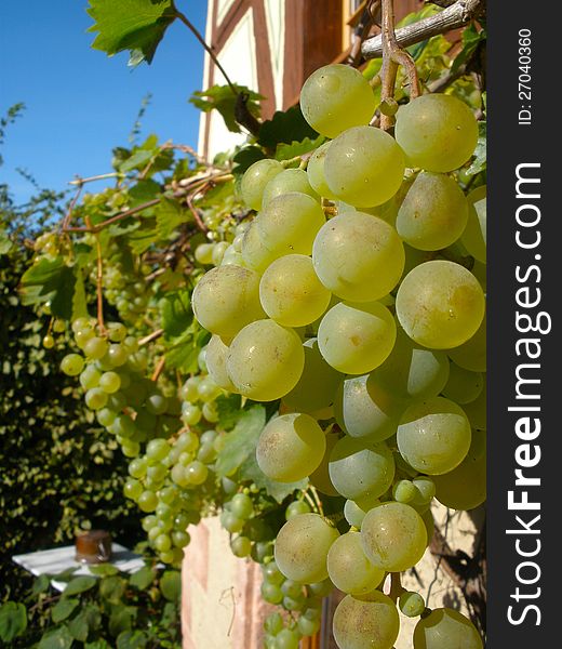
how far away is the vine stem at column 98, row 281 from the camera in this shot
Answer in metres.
Around 0.633 metres.
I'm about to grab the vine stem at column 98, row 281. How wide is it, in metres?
Around 0.004 metres.
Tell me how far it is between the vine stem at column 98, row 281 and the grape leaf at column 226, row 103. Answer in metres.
Around 0.146 metres.
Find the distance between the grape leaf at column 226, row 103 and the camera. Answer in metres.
Around 0.614 metres.
